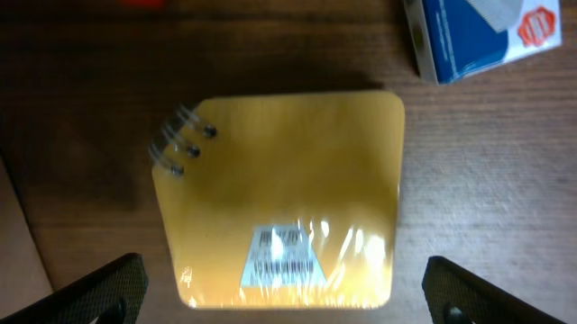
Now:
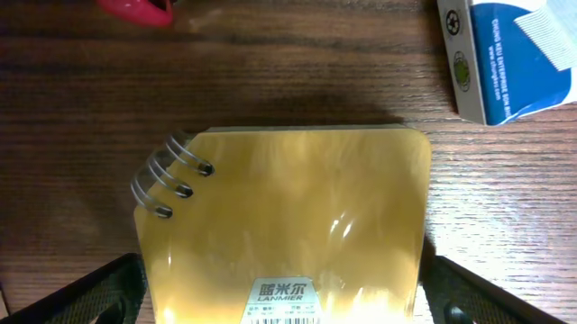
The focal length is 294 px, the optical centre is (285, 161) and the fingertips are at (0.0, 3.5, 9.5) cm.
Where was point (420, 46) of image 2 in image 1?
[383, 16]
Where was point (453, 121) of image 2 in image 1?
[417, 83]
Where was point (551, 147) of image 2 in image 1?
[506, 105]
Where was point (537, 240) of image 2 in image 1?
[497, 191]
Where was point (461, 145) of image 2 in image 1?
[425, 106]
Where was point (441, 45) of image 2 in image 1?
[402, 15]
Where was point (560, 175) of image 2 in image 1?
[515, 132]
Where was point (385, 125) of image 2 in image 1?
[362, 90]
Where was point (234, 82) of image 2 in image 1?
[223, 55]
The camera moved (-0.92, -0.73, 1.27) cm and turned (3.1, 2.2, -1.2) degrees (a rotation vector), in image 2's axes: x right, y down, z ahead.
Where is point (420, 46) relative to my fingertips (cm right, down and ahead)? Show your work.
In image 1: (383, 16)
Lens distortion: small
Corrected for the turn = (383, 16) rotated by (-3.1, -2.2, 1.2) degrees = (371, 39)
Disparity in x = 371 − 420 = -49 px
Pixels from centre = 371 − 285 = 86 px
Depth = (focal length × move right − pixels from centre × move ahead) ÷ disparity = (294 × (-0.92) − 86 × 1.27) ÷ (-49) = (-270.48 − 109.22) ÷ (-49) = -379.7 ÷ (-49) = 7.7 cm
Right of the camera = (x − centre x) × depth ÷ focal length = (420 − 285) × 7.7 ÷ 294 = 3.5 cm
Down from the camera = (y − centre y) × depth ÷ focal length = (46 − 161) × 7.7 ÷ 294 = -3.0 cm
Offset = (right, down, depth) − fingertips = (3.5, -3.0, 7.7) − (0.0, 3.5, 9.5) = (3.5, -6.5, -1.8) cm
If I closed now, would that point be between the fingertips? no
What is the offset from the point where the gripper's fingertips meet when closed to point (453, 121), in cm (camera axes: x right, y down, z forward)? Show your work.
In image 1: (417, 83)
Lens distortion: small
Corrected for the turn = (417, 83) rotated by (-3.1, -2.2, 1.2) degrees = (404, 103)
Disparity in x = 404 − 453 = -49 px
Pixels from centre = 404 − 285 = 119 px
Depth = (focal length × move right − pixels from centre × move ahead) ÷ disparity = (294 × (-0.92) − 119 × 1.27) ÷ (-49) = (-270.48 − 151.13) ÷ (-49) = -421.61 ÷ (-49) = 8.6 cm
Right of the camera = (x − centre x) × depth ÷ focal length = (453 − 285) × 8.6 ÷ 294 = 4.9 cm
Down from the camera = (y − centre y) × depth ÷ focal length = (121 − 161) × 8.6 ÷ 294 = -1.2 cm
Offset = (right, down, depth) − fingertips = (4.9, -1.2, 8.6) − (0.0, 3.5, 9.5) = (4.9, -4.7, -0.9) cm
If I closed now, would that point be between the fingertips? no
